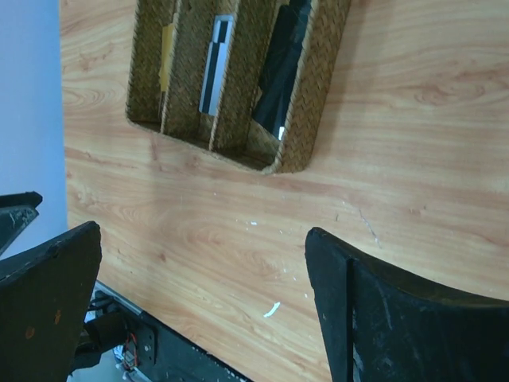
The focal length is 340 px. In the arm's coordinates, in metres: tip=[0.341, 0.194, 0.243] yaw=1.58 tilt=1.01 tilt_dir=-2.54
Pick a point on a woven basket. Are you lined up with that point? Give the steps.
Woven basket: pixel (255, 145)
Where the gripper would land if it went straight down: (374, 189)
Error right in the picture ≈ -0.131 m
Error up in the picture ≈ 0.044 m
Picture right, in the arm's axes = (cos(yaw), sin(yaw)) = (cos(1.58), sin(1.58)) = (-0.009, 1.000)
Picture up, in the arm's axes = (-sin(yaw), cos(yaw)) = (-1.000, -0.009)
Move = error right × picture right + error up × picture up = -0.131 × (-0.009, 1.000) + 0.044 × (-1.000, -0.009) = (-0.043, -0.131) m
New position = tip + move = (0.341, 0.194) + (-0.043, -0.131) = (0.298, 0.063) m
Length of the move = √((-0.043)² + (-0.131)²) = 0.138 m
Lined up (within 0.02 m)? 0.138 ≥ 0.02, so no
